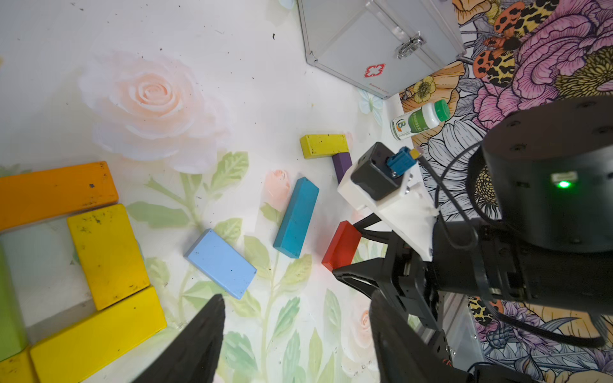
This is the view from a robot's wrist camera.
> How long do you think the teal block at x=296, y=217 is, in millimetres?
90 mm
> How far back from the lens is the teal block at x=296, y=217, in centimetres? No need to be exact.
25 cm
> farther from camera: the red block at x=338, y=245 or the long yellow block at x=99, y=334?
The red block
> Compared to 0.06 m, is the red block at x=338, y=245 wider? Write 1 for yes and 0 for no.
0
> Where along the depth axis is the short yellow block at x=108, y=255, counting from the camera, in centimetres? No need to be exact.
15 cm
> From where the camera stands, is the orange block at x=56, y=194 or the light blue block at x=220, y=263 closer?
The orange block
